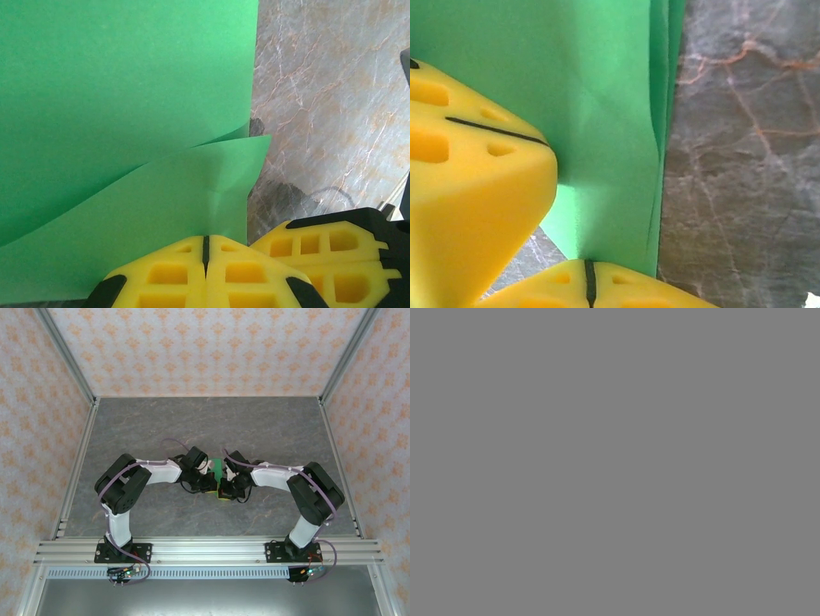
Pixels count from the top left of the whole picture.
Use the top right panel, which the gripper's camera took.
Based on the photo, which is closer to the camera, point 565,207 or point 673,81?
point 673,81

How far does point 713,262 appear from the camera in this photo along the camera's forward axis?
0.074 m

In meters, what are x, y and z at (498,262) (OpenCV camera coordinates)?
(-0.022, 0.021, 0.068)

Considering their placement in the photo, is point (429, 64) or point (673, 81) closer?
point (673, 81)

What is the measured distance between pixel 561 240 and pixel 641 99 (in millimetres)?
46

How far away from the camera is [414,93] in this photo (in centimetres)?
7.4

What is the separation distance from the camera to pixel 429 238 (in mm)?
49

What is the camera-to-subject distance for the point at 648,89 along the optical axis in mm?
61

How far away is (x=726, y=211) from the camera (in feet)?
0.218

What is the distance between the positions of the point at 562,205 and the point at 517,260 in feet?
0.120

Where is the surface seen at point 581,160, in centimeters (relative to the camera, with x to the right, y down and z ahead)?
(-0.7, 0.1, 7.5)

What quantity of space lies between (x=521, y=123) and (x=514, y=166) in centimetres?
1.6

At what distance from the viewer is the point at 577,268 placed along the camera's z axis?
3.28 inches

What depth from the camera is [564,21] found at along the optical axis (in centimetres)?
6.2

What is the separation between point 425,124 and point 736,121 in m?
0.052

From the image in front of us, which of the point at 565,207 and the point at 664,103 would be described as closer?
the point at 664,103

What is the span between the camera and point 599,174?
75 mm
